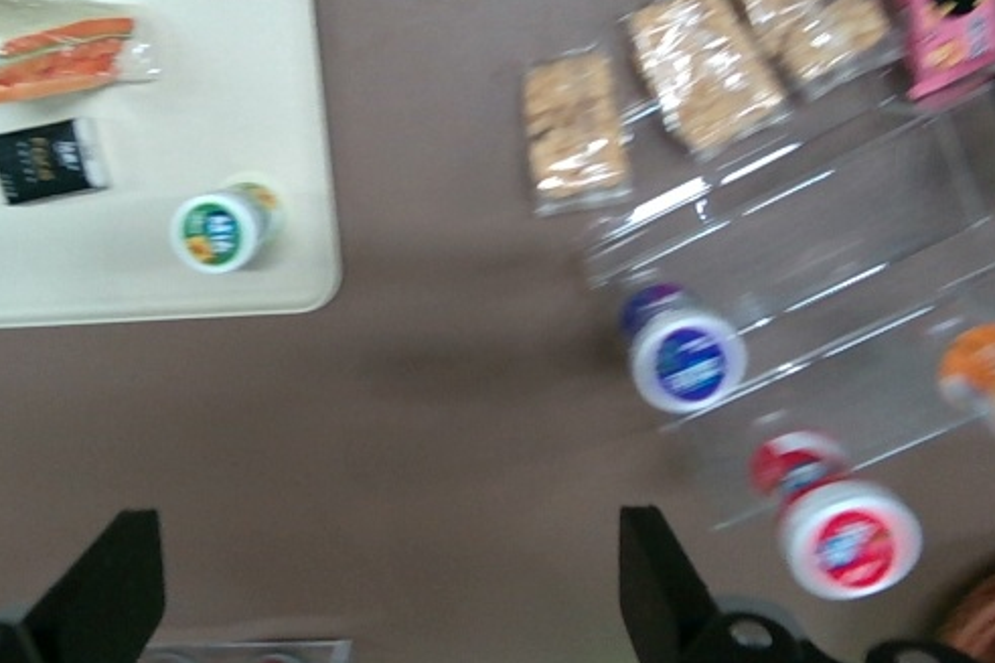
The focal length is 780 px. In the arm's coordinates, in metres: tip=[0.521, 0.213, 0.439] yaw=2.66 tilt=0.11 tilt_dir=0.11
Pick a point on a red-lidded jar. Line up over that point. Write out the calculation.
Red-lidded jar: at (850, 534)
Spot straight below the gripper: (489, 205)
Gap right in the picture ≈ 0.182 m
Gap up in the picture ≈ -0.130 m
Picture right, in the arm's axes = (cos(yaw), sin(yaw)) = (cos(2.66), sin(2.66)) = (-0.886, 0.463)
Picture up, in the arm's axes = (-sin(yaw), cos(yaw)) = (-0.463, -0.886)
Move = gap right × picture right + gap up × picture up = 0.182 × (-0.886, 0.463) + (-0.130) × (-0.463, -0.886) = (-0.101, 0.199) m
New position = tip + move = (0.521, 0.213) + (-0.101, 0.199) = (0.420, 0.412) m
Distance to move = √((-0.101)² + 0.199²) = 0.223 m
Lined up before moving (within 0.02 m)? 0.223 ≥ 0.02, so no
